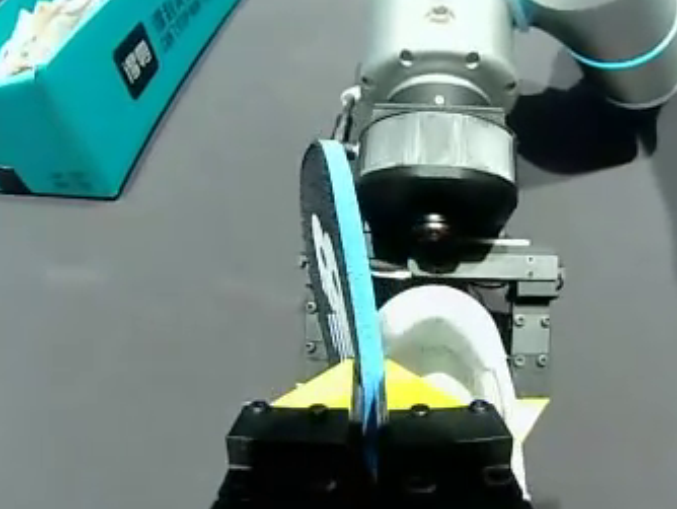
Quick one: depth of the surface at (455, 408)? Roughly is fine. Answer: I'd estimate 91 millimeters.
What's the distance from my viewpoint to the surface at (57, 165)? Roughly is fine. Answer: 311 millimeters or so.
Between the surface at (57, 165) and the surface at (288, 132), what's the distance? Roughly is fine. Answer: Around 212 millimeters, point to point.
What's nearer the camera in this picture, the surface at (124, 461) or the surface at (134, 347)? Answer: It's the surface at (124, 461).
